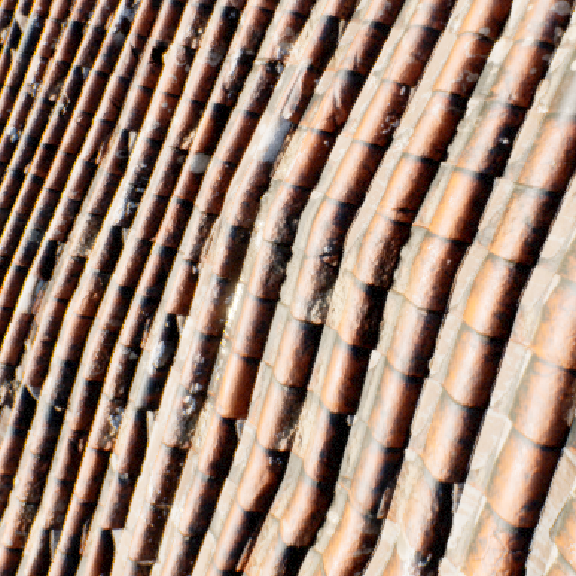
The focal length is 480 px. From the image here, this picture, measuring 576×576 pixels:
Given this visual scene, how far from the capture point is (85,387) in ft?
7.57

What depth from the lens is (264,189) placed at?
1827mm

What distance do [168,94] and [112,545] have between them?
6.20ft

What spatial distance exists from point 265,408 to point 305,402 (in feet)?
0.48

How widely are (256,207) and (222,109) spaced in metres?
0.46

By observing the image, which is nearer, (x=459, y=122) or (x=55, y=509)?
(x=459, y=122)

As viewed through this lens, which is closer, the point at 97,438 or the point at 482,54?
the point at 482,54

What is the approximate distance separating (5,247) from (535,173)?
264 centimetres

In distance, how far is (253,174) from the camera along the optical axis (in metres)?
1.80

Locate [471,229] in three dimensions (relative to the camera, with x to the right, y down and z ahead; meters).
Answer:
(0.56, -0.18, 1.38)

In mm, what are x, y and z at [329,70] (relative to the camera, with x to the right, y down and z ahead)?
(159, -821, 1684)

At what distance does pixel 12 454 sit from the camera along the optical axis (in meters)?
2.62

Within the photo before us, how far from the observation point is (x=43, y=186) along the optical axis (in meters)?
2.64

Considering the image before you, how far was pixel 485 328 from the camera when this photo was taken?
132cm

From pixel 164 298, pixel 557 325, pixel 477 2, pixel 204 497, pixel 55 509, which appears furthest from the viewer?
pixel 55 509

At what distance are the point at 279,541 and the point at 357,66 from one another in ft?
5.30

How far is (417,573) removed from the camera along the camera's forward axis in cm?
144

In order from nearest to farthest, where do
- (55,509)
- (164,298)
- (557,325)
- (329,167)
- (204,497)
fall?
(557,325) < (329,167) < (204,497) < (164,298) < (55,509)

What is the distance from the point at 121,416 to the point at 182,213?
2.93ft

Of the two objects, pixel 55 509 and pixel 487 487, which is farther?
pixel 55 509

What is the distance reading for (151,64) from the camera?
218 centimetres

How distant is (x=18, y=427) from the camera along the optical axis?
2.59 metres

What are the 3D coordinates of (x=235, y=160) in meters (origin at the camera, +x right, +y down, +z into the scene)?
(-0.20, -0.52, 1.90)
